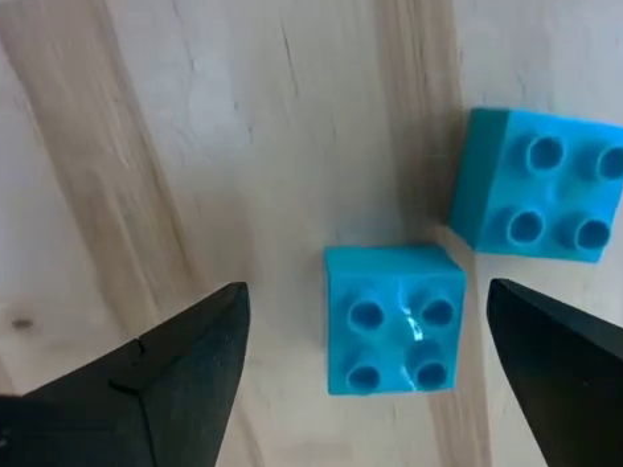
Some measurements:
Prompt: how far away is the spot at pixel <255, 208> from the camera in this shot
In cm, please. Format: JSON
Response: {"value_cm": 11.0}

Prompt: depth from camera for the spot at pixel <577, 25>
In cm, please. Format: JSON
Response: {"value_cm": 10.0}

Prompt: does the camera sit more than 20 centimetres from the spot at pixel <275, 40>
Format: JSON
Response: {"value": false}

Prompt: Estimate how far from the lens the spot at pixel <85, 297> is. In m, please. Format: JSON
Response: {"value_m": 0.115}

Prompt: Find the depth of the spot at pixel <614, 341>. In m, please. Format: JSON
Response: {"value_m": 0.069}

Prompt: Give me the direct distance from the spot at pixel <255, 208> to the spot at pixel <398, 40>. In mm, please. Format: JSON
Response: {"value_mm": 53}

